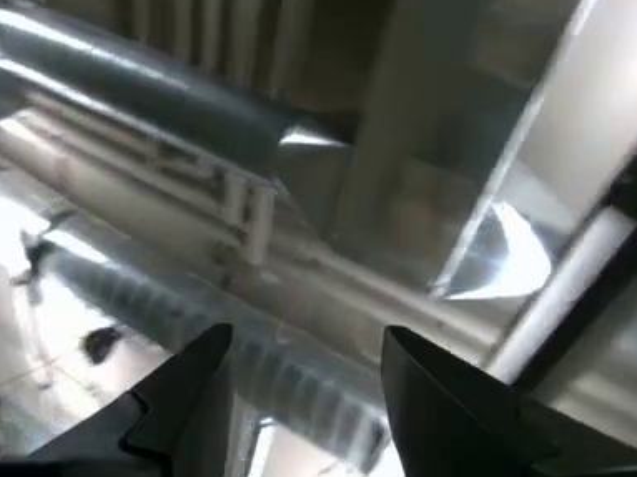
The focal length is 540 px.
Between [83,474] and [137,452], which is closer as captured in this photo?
[83,474]

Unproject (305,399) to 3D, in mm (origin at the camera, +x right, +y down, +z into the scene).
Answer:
(-28, 322, 1065)

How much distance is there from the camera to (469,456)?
0.239ft

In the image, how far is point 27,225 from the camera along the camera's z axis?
1164mm

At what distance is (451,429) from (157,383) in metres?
0.04

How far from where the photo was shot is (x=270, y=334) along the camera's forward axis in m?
1.05

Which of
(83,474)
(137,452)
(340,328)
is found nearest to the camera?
(83,474)

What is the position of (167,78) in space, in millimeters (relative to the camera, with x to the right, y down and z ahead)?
(-233, -245, 818)

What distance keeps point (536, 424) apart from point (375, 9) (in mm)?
652

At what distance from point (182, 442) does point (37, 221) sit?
1.25 metres

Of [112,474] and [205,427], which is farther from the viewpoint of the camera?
[205,427]

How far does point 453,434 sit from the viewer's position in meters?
0.08

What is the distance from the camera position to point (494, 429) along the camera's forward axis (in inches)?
2.67

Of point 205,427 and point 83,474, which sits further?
point 205,427

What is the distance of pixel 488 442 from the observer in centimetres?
6.8

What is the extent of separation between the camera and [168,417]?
6.5 centimetres

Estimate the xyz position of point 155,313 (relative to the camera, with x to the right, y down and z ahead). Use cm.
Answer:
(-34.6, 15.9, 111.3)

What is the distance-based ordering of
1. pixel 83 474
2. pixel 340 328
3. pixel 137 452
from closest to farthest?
pixel 83 474
pixel 137 452
pixel 340 328

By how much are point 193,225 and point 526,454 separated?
0.97 meters

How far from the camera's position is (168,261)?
110.1 centimetres

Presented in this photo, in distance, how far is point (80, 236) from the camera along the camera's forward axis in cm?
112.3
